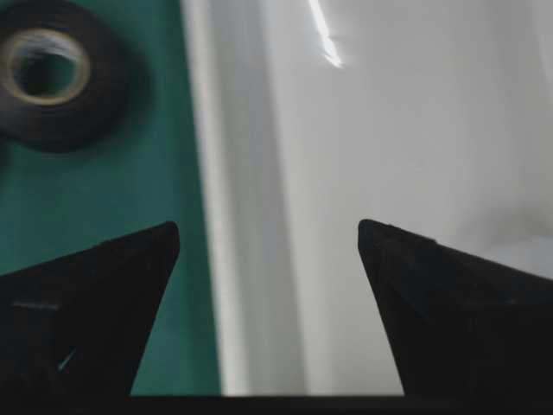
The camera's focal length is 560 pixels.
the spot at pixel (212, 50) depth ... 24.2 cm
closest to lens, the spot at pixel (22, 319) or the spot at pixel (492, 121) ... the spot at pixel (22, 319)
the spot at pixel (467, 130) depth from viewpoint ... 29.7 cm
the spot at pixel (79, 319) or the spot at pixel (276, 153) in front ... the spot at pixel (79, 319)
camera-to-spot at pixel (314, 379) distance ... 26.3 cm
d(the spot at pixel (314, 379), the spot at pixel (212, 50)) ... 15.6 cm
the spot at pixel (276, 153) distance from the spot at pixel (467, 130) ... 10.3 cm
